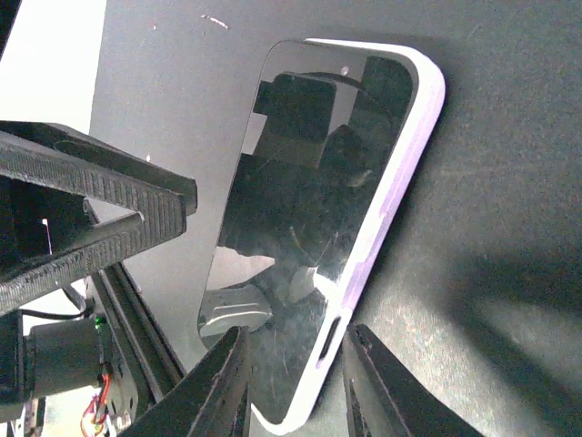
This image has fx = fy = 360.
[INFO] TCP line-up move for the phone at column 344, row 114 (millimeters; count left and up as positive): [-15, 51]
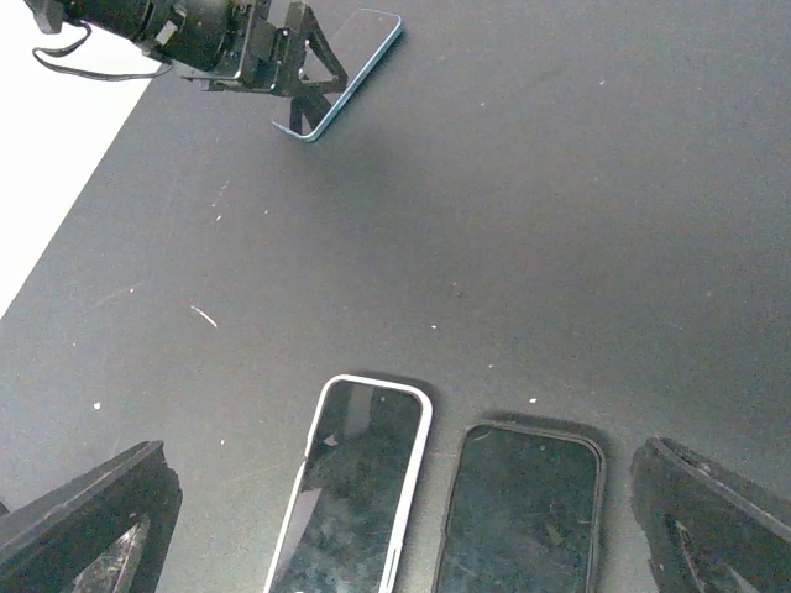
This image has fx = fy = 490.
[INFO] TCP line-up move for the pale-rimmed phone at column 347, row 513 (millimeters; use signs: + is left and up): [30, -163]
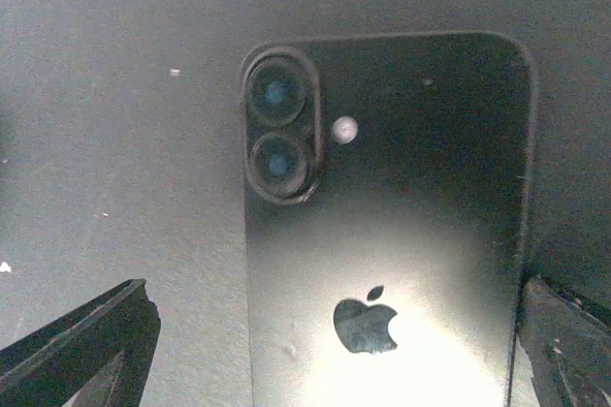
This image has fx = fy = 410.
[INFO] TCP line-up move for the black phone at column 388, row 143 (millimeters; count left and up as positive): [-12, 32]
